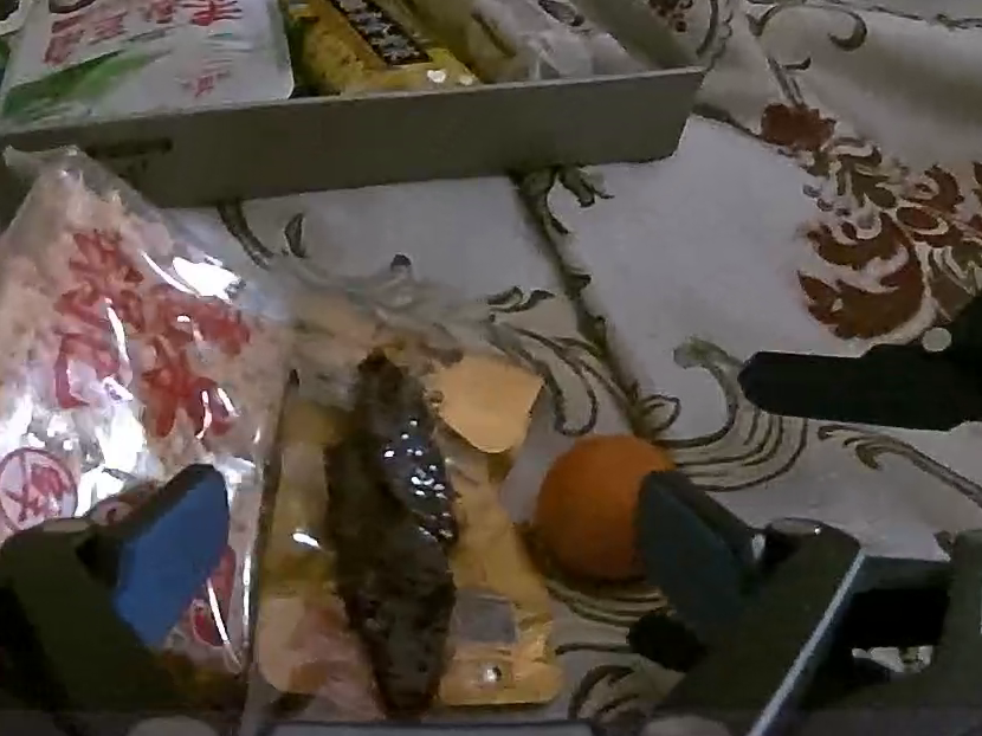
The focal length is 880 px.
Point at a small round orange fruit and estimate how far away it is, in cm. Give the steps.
Position in the image: (588, 495)
Endpoints: (578, 578), (618, 434)
Apparent size = √((618 - 578)² + (578 - 434)²) = 149 px
Physical size ≈ 3.3 cm
Distance from the camera = focal length × physical size / apparent size = 880 × 3.3 / 149 = 19.5 cm
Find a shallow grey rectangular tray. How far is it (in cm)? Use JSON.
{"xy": [470, 131], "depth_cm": 25.3}
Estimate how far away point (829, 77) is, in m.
0.343
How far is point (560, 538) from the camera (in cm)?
18.5
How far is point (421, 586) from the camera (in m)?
0.165
